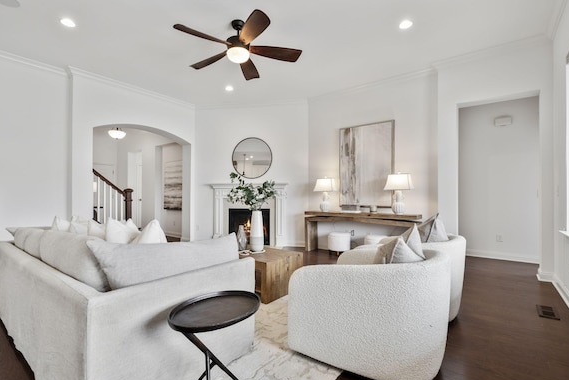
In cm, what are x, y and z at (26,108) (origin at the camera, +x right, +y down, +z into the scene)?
(-357, -112, 378)

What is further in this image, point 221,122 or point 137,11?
point 221,122

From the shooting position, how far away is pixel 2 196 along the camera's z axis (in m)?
3.57

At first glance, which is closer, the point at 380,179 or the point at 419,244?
the point at 419,244

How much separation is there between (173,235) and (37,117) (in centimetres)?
380

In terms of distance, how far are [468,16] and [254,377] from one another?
12.8 ft

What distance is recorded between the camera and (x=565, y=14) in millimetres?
2923

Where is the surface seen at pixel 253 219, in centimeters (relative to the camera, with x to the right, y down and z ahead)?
(-34, 32, 304)

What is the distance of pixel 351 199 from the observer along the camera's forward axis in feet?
16.5

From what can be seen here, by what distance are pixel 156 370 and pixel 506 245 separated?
5.00 meters

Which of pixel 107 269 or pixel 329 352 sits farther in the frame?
pixel 329 352

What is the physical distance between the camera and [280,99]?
5.67m

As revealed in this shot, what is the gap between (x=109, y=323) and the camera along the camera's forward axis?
1.08 m

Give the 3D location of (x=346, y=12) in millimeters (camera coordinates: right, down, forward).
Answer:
(627, -1817, 2997)

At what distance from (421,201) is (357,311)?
3.44m

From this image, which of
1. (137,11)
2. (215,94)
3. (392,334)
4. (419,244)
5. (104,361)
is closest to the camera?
(104,361)

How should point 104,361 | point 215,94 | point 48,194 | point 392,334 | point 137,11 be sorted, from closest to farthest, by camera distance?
point 104,361 < point 392,334 < point 137,11 < point 48,194 < point 215,94

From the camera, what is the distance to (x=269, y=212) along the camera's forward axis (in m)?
5.64

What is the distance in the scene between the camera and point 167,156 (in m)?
7.11

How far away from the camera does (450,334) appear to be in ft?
6.90

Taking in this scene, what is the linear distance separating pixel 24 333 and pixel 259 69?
3974mm

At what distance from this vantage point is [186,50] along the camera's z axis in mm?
3678

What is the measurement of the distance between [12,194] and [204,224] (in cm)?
308
